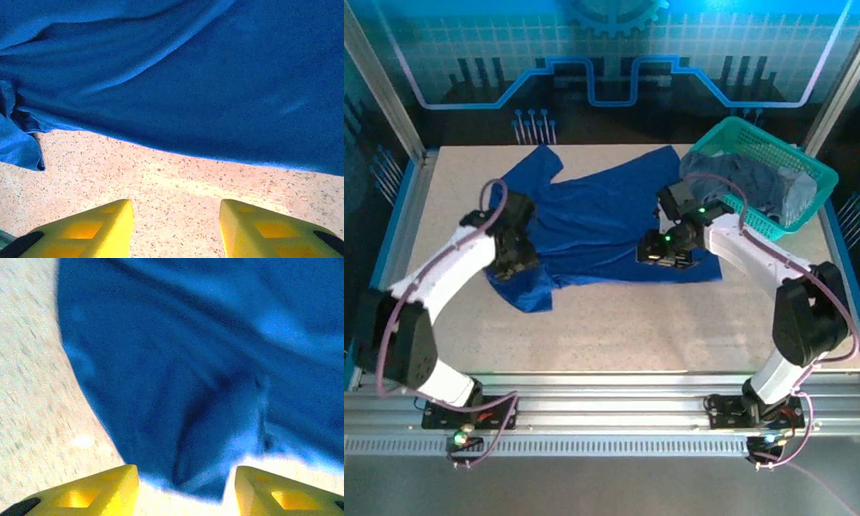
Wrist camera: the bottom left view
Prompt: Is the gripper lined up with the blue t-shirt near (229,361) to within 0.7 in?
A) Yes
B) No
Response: B

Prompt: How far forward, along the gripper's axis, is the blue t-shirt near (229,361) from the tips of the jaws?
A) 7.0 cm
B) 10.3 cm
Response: B

